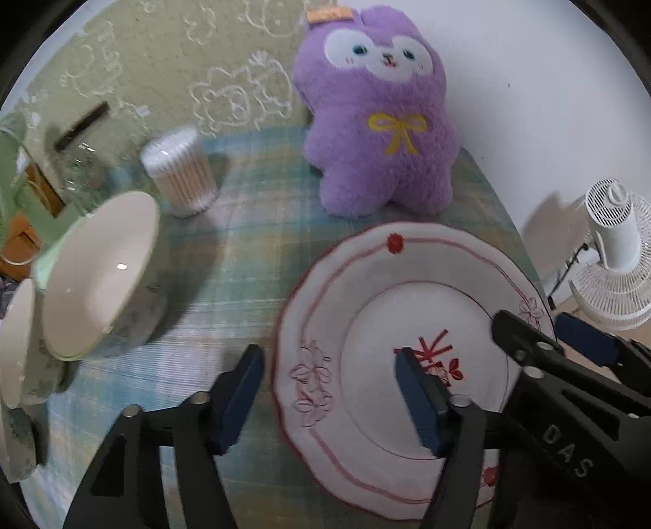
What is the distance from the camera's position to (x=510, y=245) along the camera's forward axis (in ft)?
0.611

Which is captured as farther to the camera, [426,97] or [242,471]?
[426,97]

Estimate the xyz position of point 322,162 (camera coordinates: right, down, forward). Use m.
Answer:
(-0.005, -0.094, 0.179)

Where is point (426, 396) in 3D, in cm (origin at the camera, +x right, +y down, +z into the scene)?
(3.5, 4.0, 7.8)

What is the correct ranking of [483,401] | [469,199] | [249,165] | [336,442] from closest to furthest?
1. [336,442]
2. [483,401]
3. [469,199]
4. [249,165]

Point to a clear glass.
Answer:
(77, 171)

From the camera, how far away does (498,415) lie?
0.065 m

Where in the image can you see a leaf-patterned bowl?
[102, 277]

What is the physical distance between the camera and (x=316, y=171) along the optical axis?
0.231m

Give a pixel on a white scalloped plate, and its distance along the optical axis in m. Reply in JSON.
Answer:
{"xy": [366, 293], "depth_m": 0.151}

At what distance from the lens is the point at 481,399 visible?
0.126m

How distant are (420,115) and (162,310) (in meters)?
0.222

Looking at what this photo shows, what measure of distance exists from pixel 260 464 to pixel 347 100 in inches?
9.49

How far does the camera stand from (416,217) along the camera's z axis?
0.199m

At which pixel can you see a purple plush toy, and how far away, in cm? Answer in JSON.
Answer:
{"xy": [379, 134], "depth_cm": 14.9}

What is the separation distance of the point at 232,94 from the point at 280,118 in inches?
2.71

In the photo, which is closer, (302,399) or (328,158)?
(302,399)

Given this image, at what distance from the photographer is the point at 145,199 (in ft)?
0.412

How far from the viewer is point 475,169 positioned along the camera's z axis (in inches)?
9.54

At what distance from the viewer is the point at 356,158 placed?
16.0 cm

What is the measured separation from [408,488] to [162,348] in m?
0.178
